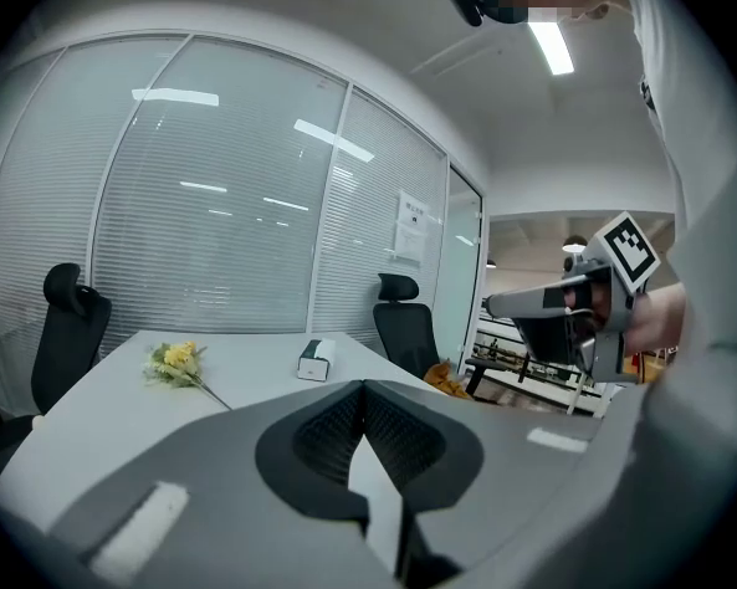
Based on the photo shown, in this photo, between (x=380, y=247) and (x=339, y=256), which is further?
(x=380, y=247)

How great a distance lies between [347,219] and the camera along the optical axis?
1001 millimetres

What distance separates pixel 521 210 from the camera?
5.937ft

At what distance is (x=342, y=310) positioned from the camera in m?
1.060

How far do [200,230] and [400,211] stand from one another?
116.6cm

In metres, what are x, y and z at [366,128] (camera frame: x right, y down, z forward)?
(-0.010, -1.084, 0.976)

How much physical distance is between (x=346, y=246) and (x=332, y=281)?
0.210 meters

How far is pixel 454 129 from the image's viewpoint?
5.148 ft

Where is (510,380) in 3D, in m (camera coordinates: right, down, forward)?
(1.643, 1.008, 1.777)

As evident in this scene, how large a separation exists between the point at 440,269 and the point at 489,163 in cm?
214.5

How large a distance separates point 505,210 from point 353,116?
2143 millimetres

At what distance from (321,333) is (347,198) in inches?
30.23

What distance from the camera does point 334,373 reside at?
23.26 inches

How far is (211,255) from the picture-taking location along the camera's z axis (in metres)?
0.641

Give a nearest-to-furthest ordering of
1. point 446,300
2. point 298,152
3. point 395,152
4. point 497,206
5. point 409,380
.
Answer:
point 409,380 < point 298,152 < point 395,152 < point 446,300 < point 497,206

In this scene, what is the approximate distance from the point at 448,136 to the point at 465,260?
1.360 meters

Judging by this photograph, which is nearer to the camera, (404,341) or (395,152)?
(404,341)

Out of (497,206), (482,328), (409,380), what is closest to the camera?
(409,380)

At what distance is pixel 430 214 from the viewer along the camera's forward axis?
1439 millimetres

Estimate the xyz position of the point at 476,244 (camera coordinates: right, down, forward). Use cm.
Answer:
(137.1, -63.1, 214.3)

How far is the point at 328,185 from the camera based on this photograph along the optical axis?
2.943 feet

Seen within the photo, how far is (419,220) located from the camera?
1.358 meters

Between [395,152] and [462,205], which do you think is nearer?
[395,152]
